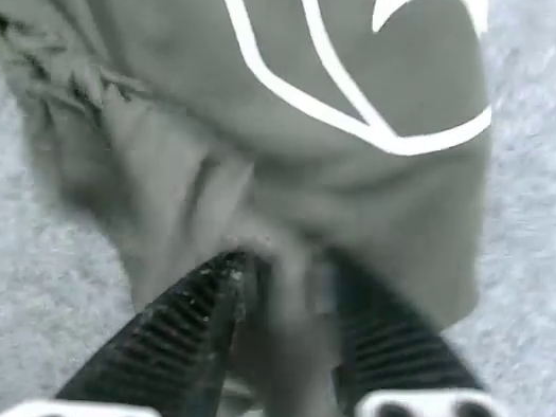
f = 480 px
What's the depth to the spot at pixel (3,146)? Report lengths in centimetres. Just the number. 15.4
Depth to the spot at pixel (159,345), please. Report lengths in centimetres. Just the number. 9.5
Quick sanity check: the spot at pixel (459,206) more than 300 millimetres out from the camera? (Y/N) N
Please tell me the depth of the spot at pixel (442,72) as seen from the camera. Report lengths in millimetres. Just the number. 129
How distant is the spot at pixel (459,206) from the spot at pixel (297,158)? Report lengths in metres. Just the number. 0.052
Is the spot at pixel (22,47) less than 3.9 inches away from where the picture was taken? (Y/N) N
